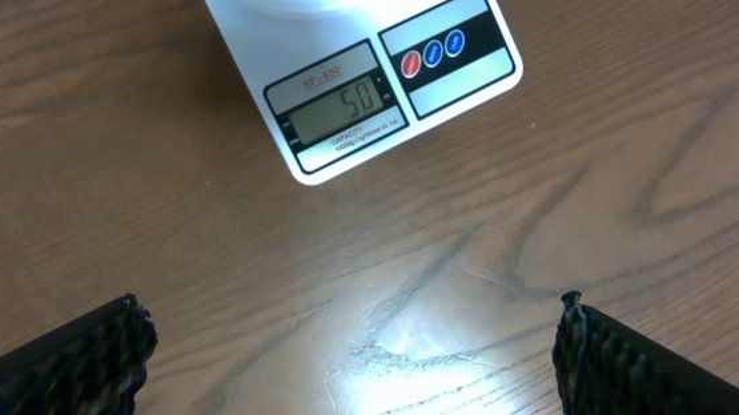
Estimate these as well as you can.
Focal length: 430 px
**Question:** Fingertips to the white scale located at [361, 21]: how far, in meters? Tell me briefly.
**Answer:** The white scale located at [361, 21] sits 0.193m from the gripper's fingertips.

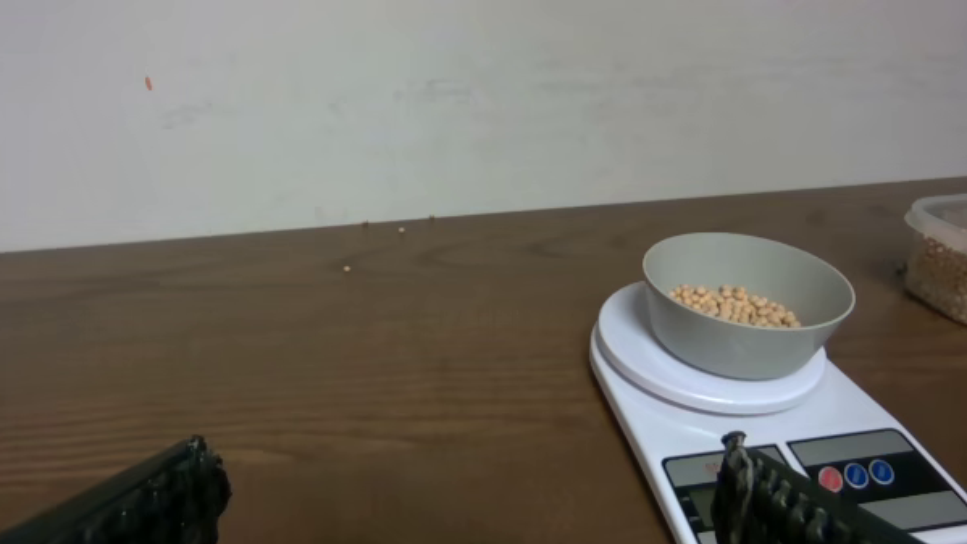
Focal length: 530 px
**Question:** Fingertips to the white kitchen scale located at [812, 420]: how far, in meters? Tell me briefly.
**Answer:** The white kitchen scale located at [812, 420] sits 0.285m from the gripper's fingertips.

